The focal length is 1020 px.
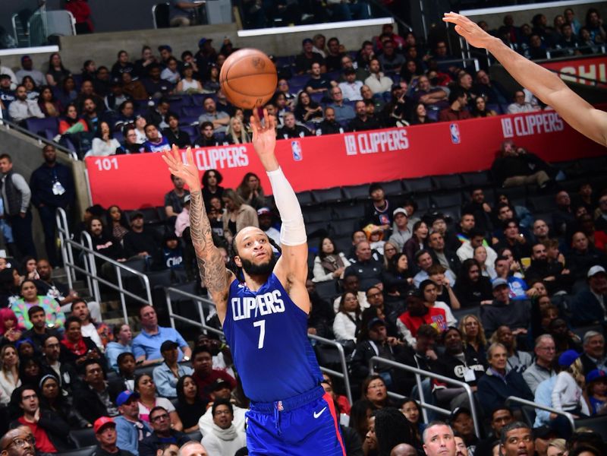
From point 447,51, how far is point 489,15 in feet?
5.22

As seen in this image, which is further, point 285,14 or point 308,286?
point 285,14

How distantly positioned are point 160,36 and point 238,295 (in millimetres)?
14446

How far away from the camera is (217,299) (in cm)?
544

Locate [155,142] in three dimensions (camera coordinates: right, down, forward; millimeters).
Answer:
(-2145, -1234, 14688)

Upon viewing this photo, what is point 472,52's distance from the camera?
1912 centimetres

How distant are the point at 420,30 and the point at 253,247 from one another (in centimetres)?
1584

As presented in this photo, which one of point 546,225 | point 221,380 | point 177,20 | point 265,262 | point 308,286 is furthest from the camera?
point 177,20

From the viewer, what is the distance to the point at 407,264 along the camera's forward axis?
12.6 meters

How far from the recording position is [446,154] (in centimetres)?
1620

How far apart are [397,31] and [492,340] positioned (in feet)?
34.6

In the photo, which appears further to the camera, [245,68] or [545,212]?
[545,212]

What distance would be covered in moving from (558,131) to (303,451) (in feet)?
41.7

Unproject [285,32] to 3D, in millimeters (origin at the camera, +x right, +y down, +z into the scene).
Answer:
(-345, -3784, 19672)

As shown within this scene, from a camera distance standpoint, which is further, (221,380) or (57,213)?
(57,213)

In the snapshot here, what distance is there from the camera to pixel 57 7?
67.4 ft

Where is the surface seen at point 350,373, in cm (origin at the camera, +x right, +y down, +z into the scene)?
(50, 154, 1077)

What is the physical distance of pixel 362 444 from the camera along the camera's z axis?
28.1 ft

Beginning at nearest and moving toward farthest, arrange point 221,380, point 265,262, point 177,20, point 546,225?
point 265,262
point 221,380
point 546,225
point 177,20

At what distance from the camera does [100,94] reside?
16.7 m

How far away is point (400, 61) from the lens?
18.7 metres

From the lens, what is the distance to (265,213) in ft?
42.4

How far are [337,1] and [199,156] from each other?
22.0 ft
